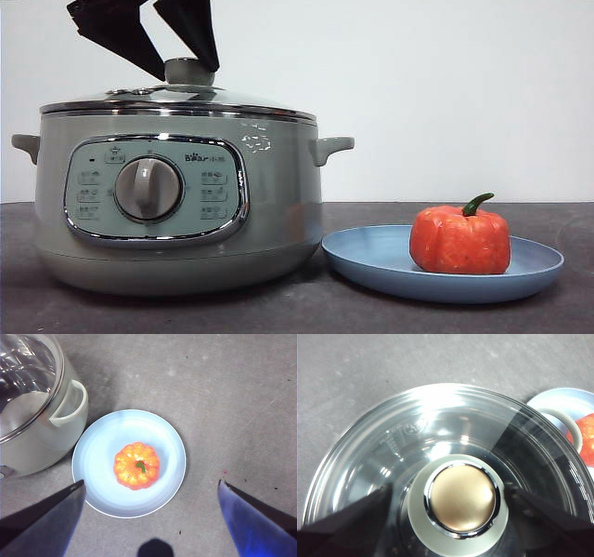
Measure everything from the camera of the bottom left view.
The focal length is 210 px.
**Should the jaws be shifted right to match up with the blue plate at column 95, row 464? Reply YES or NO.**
NO

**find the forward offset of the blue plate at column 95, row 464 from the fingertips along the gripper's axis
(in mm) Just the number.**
233

